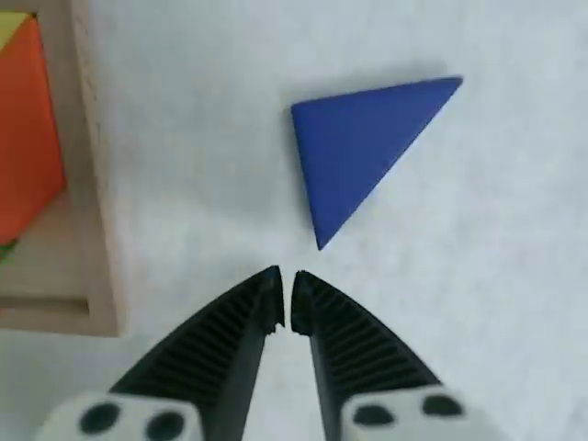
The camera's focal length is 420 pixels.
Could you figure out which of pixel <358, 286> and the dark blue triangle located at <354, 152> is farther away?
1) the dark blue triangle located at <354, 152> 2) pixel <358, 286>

2

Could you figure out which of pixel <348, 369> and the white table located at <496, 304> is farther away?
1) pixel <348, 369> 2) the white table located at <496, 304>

2

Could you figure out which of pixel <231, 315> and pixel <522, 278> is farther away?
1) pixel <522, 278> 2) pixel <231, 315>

1

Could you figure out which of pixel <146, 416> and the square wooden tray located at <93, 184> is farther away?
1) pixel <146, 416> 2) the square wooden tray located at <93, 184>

2

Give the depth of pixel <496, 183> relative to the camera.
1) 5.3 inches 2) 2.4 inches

1

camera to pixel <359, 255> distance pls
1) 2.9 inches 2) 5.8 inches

2

